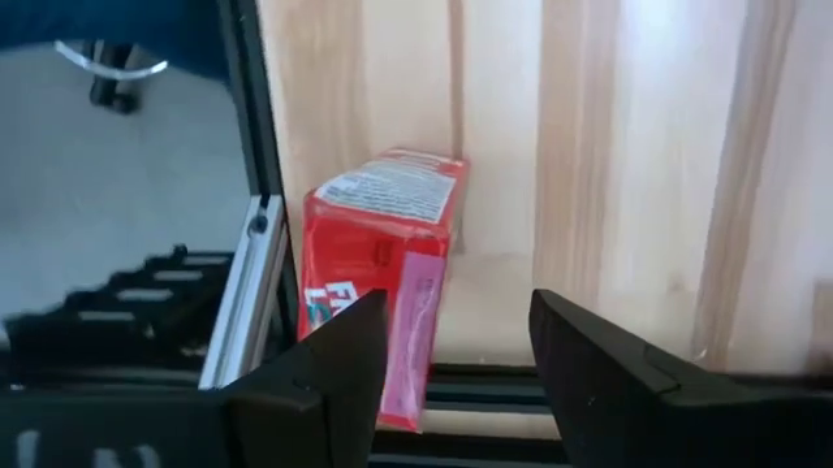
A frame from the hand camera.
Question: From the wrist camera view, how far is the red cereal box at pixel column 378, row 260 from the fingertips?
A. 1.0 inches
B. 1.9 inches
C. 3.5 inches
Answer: A

